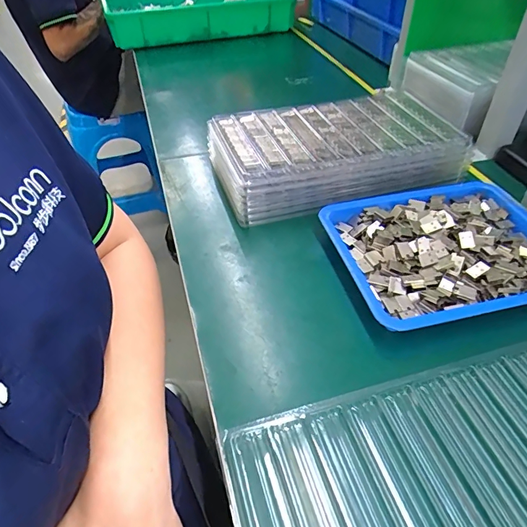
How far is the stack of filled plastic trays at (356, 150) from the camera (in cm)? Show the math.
Edge pixels: (216, 177), (469, 137)
True size ≈ 32.4 cm
Size in pixels = sqrt((469 - 216)^2 + (177 - 137)^2) = 256 px
Focal length ≈ 410 px
Depth = focal length * true size / size in pixels = 410 * 32.4 / 256 = 51.9 cm
